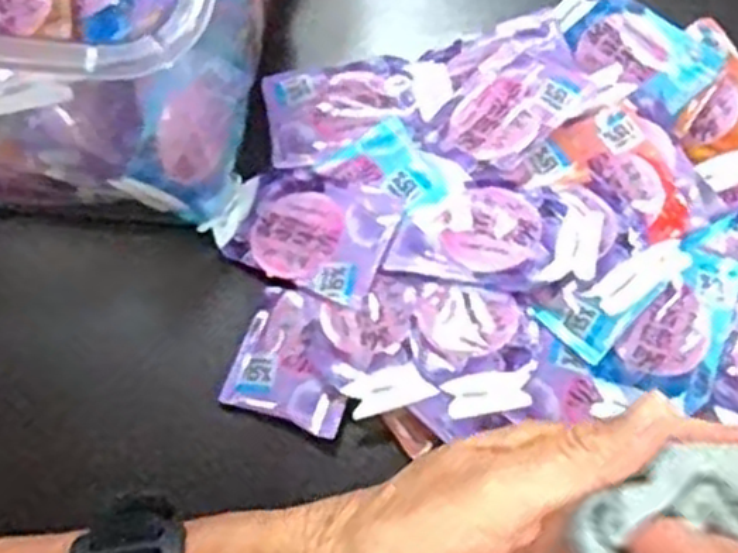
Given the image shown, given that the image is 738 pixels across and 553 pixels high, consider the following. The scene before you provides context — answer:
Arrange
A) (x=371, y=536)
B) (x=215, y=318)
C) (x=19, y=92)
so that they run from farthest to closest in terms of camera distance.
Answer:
(x=215, y=318)
(x=19, y=92)
(x=371, y=536)

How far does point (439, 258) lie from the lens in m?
0.37

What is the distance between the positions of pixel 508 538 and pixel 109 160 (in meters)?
0.20

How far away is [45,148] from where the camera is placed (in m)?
0.36

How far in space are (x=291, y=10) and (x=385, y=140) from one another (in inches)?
3.54

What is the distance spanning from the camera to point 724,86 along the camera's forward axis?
1.289 feet

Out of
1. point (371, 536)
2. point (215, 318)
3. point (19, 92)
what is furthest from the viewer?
point (215, 318)

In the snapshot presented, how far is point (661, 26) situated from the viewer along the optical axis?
405mm

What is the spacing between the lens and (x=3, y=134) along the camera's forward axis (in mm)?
364

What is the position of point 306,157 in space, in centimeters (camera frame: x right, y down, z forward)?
(-2.6, -5.0, 40.5)

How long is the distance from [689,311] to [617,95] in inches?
3.83

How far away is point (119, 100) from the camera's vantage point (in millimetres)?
354

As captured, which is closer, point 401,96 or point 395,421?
point 395,421

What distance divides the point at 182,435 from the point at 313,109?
5.82 inches

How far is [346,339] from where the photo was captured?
36.8 cm

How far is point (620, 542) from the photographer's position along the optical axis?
28.8 cm

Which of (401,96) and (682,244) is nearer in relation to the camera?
(682,244)

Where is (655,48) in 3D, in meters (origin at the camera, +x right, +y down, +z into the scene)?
(0.120, -0.096, 0.400)

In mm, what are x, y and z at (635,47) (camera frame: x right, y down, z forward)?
(113, -97, 403)

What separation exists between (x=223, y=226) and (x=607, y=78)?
171mm

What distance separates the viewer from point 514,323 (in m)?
0.36

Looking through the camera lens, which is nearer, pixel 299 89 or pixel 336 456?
pixel 336 456

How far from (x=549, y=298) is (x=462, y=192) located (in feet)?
0.18
